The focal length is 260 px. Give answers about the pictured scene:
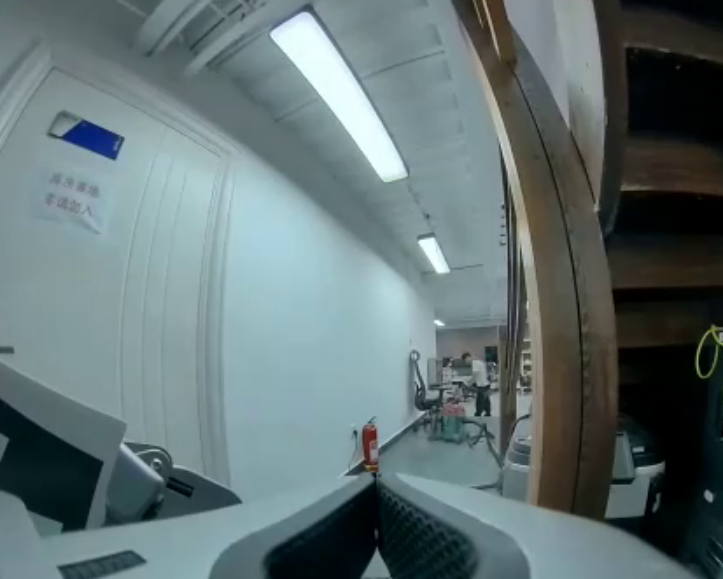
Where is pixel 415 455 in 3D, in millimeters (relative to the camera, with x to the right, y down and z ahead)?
(569, 1735, 2386)

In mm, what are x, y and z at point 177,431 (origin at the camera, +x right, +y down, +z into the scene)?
(-751, 535, 844)

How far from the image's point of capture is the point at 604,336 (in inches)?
15.48

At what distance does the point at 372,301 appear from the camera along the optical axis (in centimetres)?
255.0

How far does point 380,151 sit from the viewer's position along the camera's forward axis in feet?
5.339

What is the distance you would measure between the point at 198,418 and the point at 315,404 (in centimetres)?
81.6

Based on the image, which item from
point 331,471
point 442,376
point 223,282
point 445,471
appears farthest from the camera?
point 442,376

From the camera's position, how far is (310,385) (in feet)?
5.255

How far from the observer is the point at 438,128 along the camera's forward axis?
183.3 centimetres

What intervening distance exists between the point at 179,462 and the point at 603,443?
4.487 ft

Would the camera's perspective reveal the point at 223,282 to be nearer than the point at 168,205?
No

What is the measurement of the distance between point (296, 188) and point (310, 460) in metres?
1.832

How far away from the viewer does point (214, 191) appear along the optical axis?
1223 mm

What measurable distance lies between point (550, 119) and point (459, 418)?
315.0 centimetres

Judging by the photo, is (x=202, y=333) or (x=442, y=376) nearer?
(x=202, y=333)

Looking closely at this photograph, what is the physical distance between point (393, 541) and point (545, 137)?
79.4cm

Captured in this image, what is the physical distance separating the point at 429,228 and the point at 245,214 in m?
2.323

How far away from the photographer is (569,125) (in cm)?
51.0

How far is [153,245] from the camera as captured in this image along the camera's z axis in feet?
3.049

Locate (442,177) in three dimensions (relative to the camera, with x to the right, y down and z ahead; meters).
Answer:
(0.722, -1.047, 2.347)

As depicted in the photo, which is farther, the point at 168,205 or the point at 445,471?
the point at 445,471

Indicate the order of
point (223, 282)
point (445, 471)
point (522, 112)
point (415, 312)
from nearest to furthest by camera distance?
point (522, 112) < point (223, 282) < point (445, 471) < point (415, 312)

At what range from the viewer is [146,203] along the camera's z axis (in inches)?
36.11
